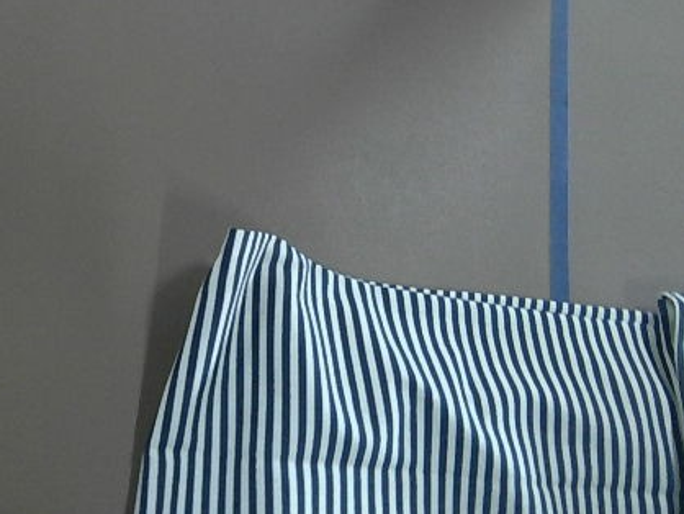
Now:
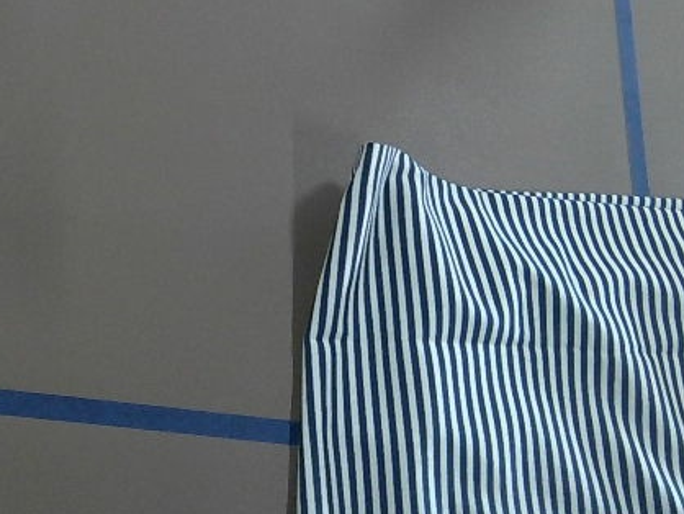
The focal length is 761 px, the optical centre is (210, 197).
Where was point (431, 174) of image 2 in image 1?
[315, 262]
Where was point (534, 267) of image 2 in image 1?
[422, 378]
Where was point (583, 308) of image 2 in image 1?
[475, 430]
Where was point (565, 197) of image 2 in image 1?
[470, 297]
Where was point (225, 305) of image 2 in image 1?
[56, 401]
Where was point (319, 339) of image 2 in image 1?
[161, 449]
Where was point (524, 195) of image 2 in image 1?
[423, 293]
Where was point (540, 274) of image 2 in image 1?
[429, 387]
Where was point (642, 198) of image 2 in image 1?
[559, 304]
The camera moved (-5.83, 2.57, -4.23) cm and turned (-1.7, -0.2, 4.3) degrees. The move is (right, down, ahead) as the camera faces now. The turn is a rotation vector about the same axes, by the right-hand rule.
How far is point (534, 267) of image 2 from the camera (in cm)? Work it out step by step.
Match in image 1: (422, 378)
Lens distortion: small
Corrected for the turn = (422, 378) rotated by (1.7, 0.2, -4.3) degrees = (436, 338)
Parallax in x = 436 - 534 = -98 px
Pixels from centre = 436 - 210 = 226 px
Depth = (focal length × move right - pixels from centre × move ahead) / parallax = (761 × (-5.83) - 226 × (-4.23)) / (-98) = (-4436.63 - (-955.98)) / (-98) = -3480.65 / (-98) = 35.5 cm
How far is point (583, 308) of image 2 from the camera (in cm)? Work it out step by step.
Match in image 1: (475, 430)
Lens distortion: small
Corrected for the turn = (475, 430) rotated by (1.7, 0.2, -4.3) degrees = (492, 385)
Parallax in x = 492 - 583 = -91 px
Pixels from centre = 492 - 210 = 282 px
Depth = (focal length × move right - pixels from centre × move ahead) / parallax = (761 × (-5.83) - 282 × (-4.23)) / (-91) = (-4436.63 - (-1192.86)) / (-91) = -3243.77 / (-91) = 35.6 cm
